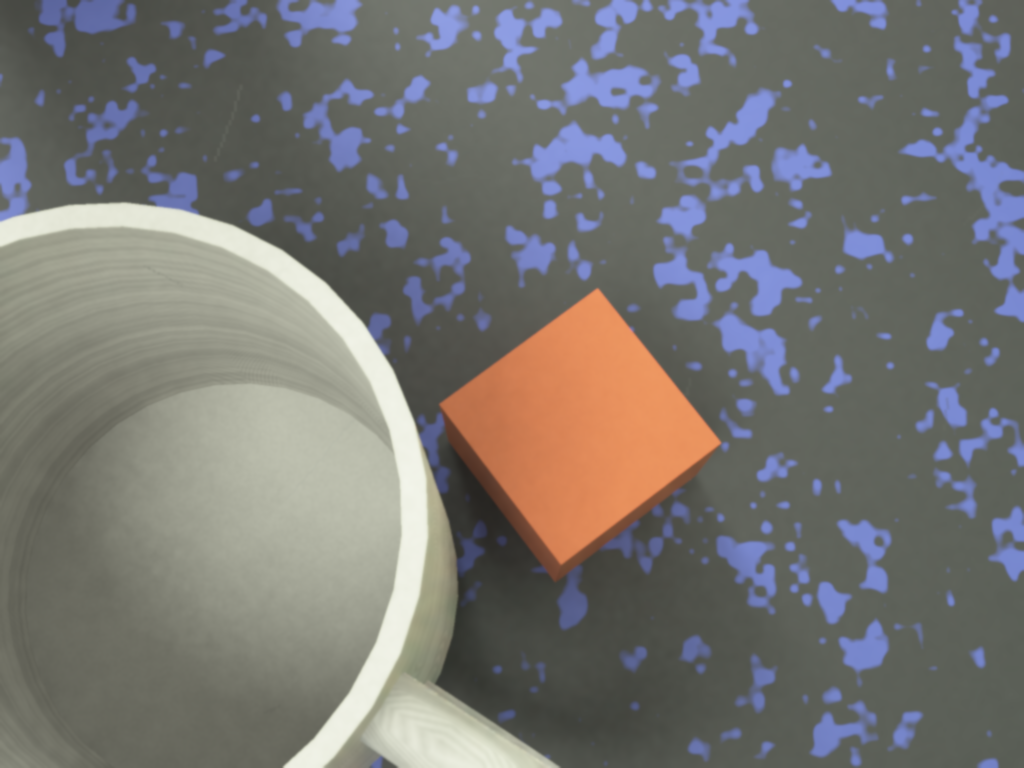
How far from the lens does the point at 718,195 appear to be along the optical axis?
274 millimetres

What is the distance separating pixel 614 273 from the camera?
0.27m

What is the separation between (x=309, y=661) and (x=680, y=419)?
7.8cm

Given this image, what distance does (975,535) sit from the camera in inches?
10.22

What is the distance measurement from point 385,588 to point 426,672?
3.5cm

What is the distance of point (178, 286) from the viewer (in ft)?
0.66

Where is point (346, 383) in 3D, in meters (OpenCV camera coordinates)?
(-0.026, 0.000, 0.222)

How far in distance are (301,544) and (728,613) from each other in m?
0.08

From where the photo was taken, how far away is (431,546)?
17.7 cm

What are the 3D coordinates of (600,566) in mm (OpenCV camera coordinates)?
(16, 33, 259)

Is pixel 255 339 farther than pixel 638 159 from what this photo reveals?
No

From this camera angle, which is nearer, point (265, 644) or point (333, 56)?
point (265, 644)

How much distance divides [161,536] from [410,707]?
0.10 m

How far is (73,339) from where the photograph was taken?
21.5 centimetres

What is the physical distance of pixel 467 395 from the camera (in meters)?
0.23

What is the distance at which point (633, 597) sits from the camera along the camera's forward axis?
257mm
